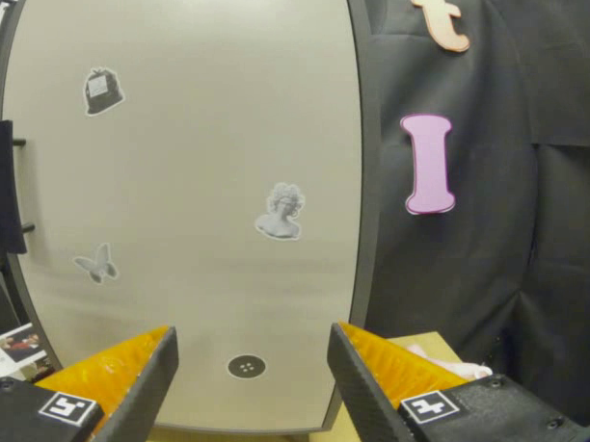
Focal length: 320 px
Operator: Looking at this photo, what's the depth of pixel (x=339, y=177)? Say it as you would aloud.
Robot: twenty-six centimetres
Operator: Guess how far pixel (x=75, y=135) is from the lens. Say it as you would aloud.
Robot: twenty-two centimetres
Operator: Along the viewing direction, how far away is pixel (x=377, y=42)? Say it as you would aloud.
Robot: eighty-four centimetres
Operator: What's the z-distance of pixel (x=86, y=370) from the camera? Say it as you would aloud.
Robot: nine centimetres
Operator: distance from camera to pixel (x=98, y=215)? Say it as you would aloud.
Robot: twenty-five centimetres
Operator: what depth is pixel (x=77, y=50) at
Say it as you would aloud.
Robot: twenty centimetres
